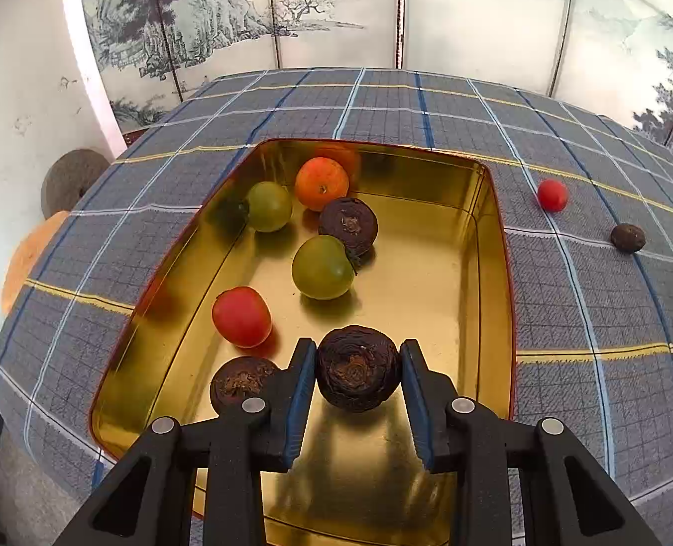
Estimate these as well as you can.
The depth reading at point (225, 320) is 0.152 meters.
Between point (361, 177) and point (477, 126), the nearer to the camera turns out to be point (361, 177).
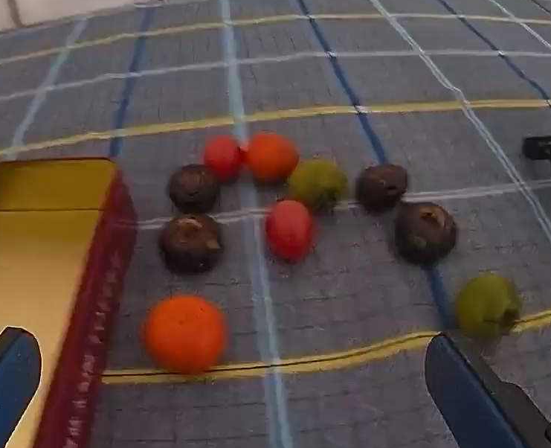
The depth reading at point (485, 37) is 0.552 meters.
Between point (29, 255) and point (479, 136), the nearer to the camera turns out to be point (29, 255).
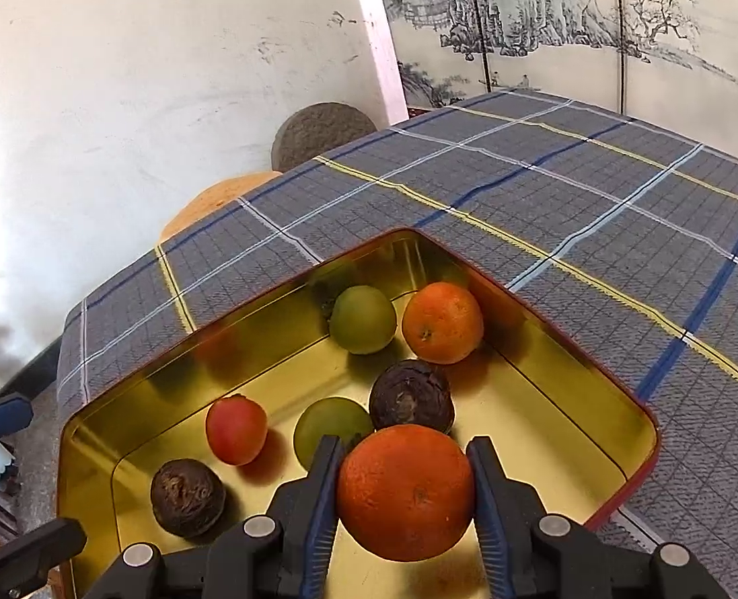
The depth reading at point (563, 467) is 0.152 meters.
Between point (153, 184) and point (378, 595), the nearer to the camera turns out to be point (378, 595).
